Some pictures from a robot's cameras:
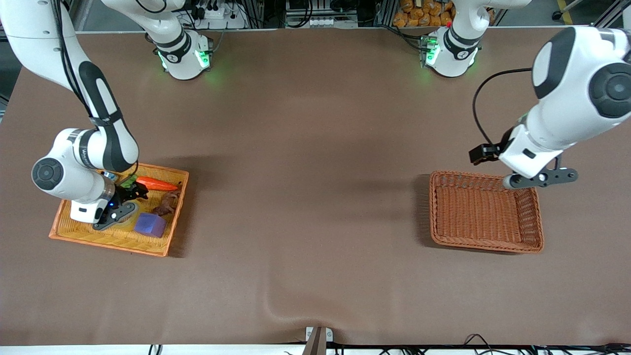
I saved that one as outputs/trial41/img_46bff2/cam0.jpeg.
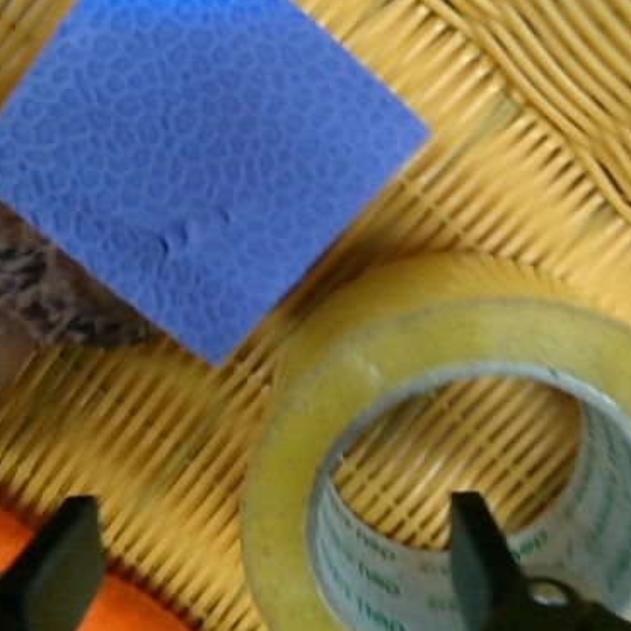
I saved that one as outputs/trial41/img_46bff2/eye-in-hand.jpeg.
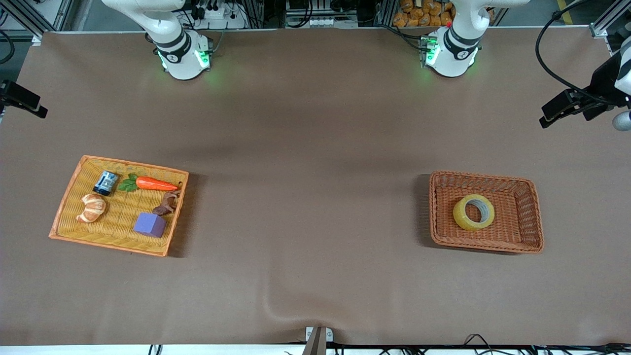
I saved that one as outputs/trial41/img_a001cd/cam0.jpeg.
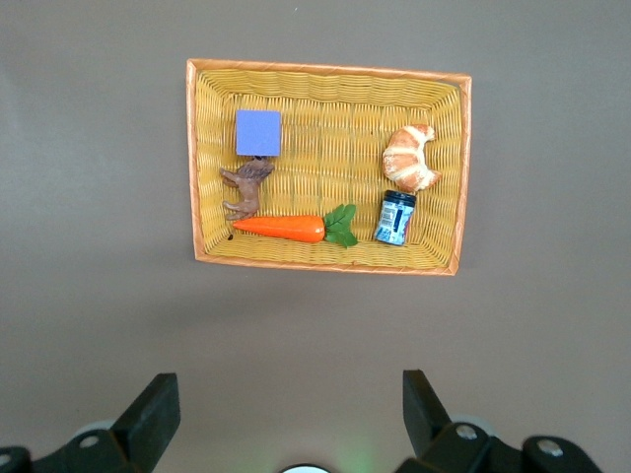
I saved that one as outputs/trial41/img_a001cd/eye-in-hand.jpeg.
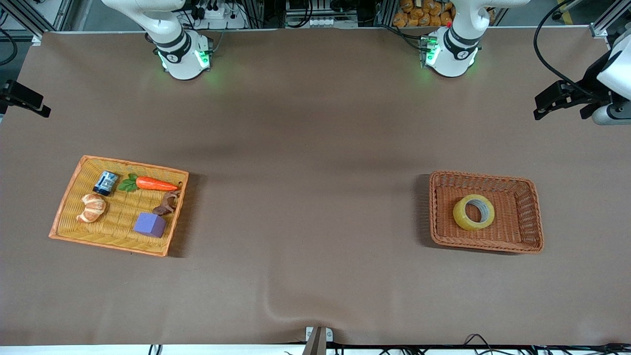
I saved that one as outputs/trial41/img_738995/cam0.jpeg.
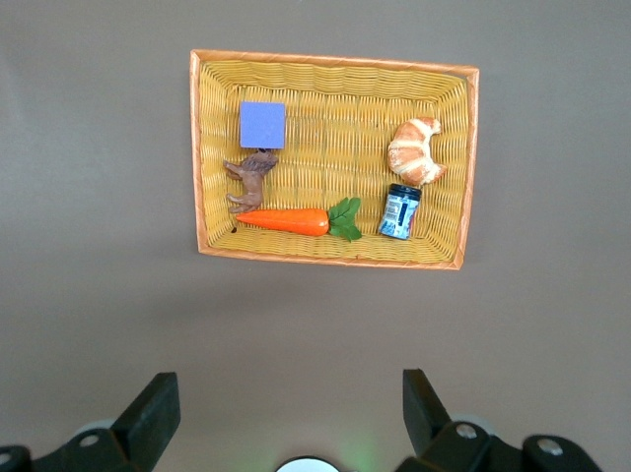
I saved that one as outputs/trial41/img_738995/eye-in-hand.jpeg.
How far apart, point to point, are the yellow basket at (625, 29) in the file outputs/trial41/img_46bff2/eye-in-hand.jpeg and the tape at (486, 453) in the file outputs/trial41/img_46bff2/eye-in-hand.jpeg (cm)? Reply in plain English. roughly 11.9cm
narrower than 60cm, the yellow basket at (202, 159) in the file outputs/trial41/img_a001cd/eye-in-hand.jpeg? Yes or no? Yes
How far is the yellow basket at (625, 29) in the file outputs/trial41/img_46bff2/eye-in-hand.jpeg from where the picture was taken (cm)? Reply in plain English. About 13.3cm from the camera.
